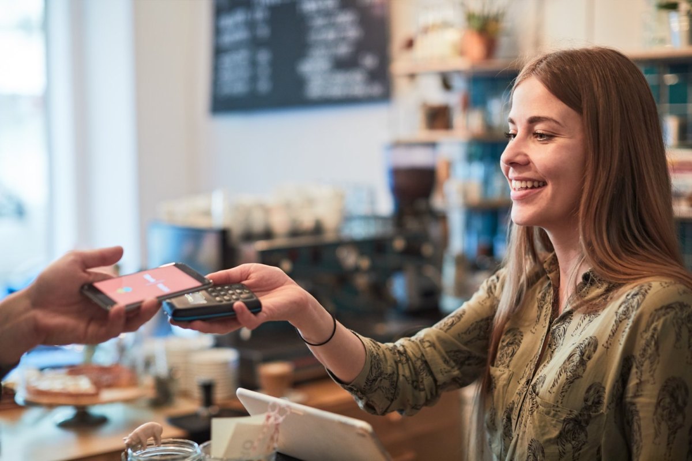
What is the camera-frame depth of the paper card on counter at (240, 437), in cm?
107.9
